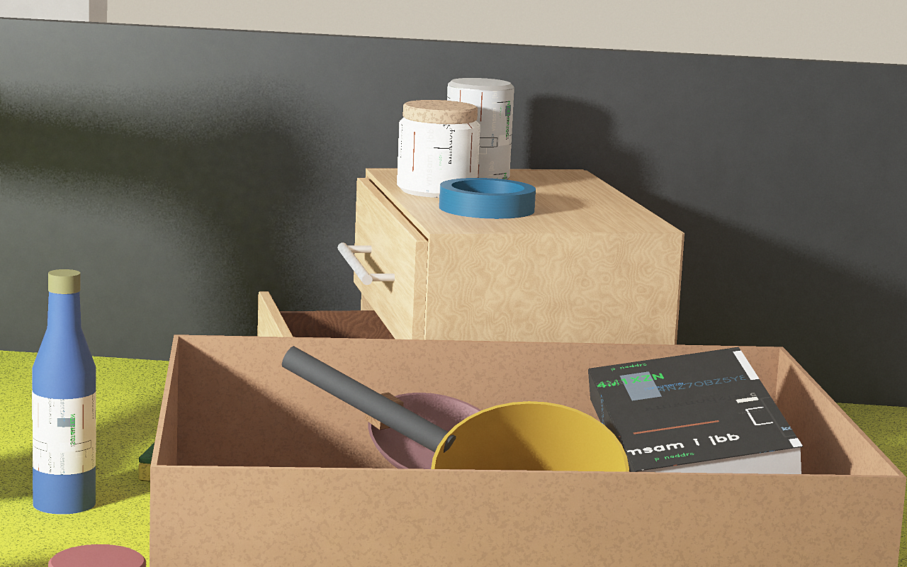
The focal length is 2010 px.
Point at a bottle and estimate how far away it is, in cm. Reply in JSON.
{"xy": [64, 405], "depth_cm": 190.8}
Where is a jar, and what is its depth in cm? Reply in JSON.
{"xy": [436, 145], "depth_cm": 212.9}
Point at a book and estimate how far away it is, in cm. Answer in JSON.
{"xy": [694, 415], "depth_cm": 178.5}
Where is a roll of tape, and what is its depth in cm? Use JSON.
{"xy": [487, 198], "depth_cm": 204.4}
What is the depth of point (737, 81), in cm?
235.0
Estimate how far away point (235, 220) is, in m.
2.43
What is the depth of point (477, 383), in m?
1.98
